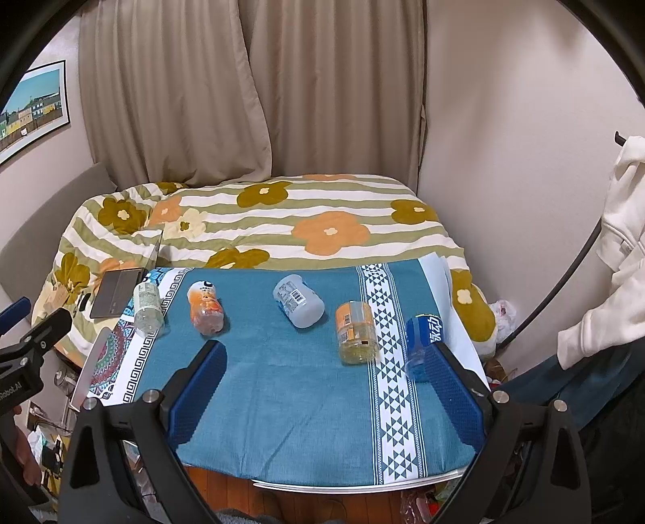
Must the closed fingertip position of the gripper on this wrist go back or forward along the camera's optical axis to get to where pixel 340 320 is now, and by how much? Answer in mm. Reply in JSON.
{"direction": "forward", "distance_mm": 242}

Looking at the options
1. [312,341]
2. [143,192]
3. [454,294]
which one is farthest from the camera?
[143,192]

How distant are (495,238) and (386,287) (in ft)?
2.156

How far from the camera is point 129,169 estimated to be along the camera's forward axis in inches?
47.18

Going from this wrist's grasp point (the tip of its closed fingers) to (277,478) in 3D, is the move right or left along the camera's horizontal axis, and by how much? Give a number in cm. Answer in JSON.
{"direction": "left", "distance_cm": 5.9}

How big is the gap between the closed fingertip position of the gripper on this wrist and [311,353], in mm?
267

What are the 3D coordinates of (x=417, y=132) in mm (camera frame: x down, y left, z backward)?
(-848, -564, -1218)

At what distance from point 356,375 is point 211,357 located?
29.8 cm

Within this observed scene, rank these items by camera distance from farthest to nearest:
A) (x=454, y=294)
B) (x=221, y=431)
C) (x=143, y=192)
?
(x=143, y=192), (x=454, y=294), (x=221, y=431)

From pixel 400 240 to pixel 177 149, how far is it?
4.799ft

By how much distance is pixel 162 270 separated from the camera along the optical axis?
0.536 m

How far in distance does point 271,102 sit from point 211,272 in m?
1.150

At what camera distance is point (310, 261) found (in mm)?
830

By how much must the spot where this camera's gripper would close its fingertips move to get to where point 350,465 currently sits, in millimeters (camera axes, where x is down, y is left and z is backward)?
(211, -34, -120)

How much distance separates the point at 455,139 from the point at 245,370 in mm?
1257

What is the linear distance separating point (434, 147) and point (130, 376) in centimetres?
156.4

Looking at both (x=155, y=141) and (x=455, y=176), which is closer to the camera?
(x=455, y=176)

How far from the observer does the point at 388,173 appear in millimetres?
1497

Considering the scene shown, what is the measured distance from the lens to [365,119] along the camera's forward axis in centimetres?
125.0

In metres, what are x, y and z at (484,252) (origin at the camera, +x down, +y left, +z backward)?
(-0.090, -0.672, -0.872)

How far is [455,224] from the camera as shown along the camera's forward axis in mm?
1076

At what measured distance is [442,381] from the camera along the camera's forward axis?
9.2cm

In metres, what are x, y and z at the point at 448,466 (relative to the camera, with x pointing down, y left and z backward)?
(0.260, -0.170, -0.227)

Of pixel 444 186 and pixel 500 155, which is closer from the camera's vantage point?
pixel 500 155

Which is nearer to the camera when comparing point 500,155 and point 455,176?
point 500,155

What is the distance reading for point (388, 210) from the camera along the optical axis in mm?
1052

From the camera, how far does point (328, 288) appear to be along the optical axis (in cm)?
48.3
